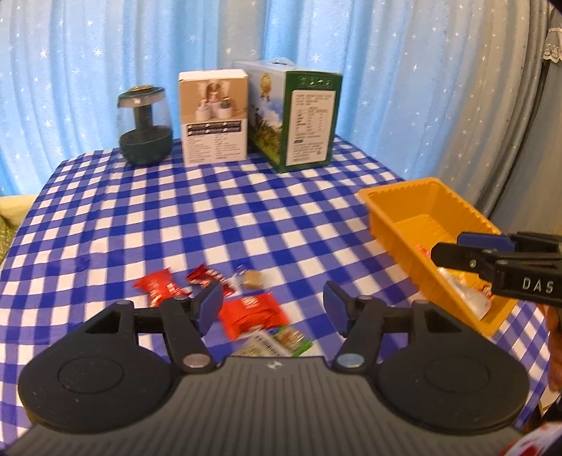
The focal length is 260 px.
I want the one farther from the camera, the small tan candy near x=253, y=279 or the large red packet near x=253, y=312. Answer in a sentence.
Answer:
That would be the small tan candy.
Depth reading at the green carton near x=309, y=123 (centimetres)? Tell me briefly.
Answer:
46.0 cm, roughly.
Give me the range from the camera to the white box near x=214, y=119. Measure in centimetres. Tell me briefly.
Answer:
Roughly 47.0 cm from the viewpoint.
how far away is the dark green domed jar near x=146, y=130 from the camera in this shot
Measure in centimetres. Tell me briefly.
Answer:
47.1 cm.
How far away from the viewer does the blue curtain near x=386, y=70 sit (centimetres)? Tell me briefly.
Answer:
68.7 cm.
